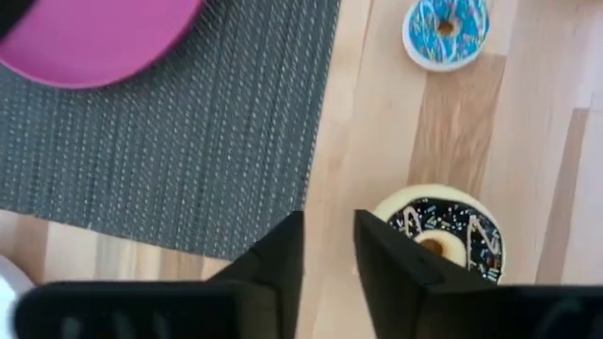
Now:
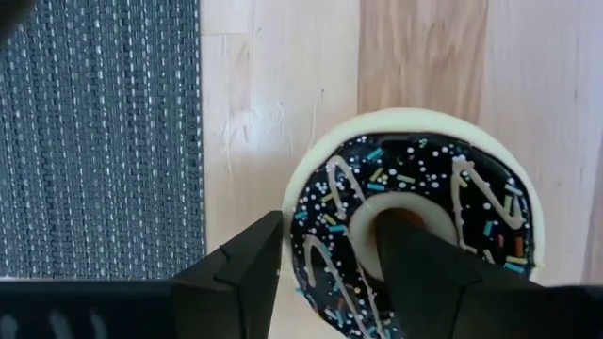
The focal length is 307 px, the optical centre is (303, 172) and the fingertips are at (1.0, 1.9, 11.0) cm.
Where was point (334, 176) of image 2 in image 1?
[408, 218]
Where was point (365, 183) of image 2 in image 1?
[423, 223]
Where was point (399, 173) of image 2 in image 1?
[442, 220]
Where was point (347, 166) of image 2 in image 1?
[415, 213]
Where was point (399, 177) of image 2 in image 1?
[442, 222]
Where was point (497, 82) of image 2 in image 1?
[492, 176]
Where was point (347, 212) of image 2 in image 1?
[411, 237]
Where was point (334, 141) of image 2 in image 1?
[407, 198]
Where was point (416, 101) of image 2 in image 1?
[444, 179]
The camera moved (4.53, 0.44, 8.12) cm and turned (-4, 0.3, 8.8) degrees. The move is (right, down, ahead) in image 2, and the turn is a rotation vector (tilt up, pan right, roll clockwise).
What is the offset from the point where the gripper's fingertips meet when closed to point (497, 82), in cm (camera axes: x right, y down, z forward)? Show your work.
Same point in image 1: (492, 176)
Lens distortion: small
With the camera's turn undone = (492, 176) rotated by (4, -0.3, -8.8) degrees = (487, 126)
Disparity in y = 126 - 82 = 44 px
Pixels from centre = 126 - 172 = -46 px
Depth = (focal length * move down - pixels from centre * move ahead) / disparity = (307 * 0.44 - (-46) * 8.12) / 44 = (135.08 - (-373.52)) / 44 = 508.6 / 44 = 11.6 cm
Right of the camera = (x - centre x) * depth / focal length = (497 - 303) * 11.6 / 307 = 7.3 cm
Down from the camera = (y - centre y) * depth / focal length = (82 - 172) * 11.6 / 307 = -3.4 cm
Offset = (right, down, depth) - fingertips = (7.3, -3.4, 11.6) - (1.0, 1.9, 11.0) = (6.3, -5.3, 0.6) cm
Between the fingers? no
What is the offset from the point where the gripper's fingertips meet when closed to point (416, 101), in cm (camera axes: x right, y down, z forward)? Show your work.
Same point in image 1: (444, 179)
Lens distortion: small
With the camera's turn undone = (444, 179) rotated by (4, -0.3, -8.8) degrees = (440, 136)
Disparity in y = 136 - 101 = 35 px
Pixels from centre = 136 - 172 = -36 px
Depth = (focal length * move down - pixels from centre * move ahead) / disparity = (307 * 0.44 - (-36) * 8.12) / 35 = (135.08 - (-292.32)) / 35 = 427.4 / 35 = 12.2 cm
Right of the camera = (x - centre x) * depth / focal length = (416 - 303) * 12.2 / 307 = 4.5 cm
Down from the camera = (y - centre y) * depth / focal length = (101 - 172) * 12.2 / 307 = -2.8 cm
Offset = (right, down, depth) - fingertips = (4.5, -2.8, 12.2) - (1.0, 1.9, 11.0) = (3.5, -4.7, 1.2) cm
Between the fingers? no
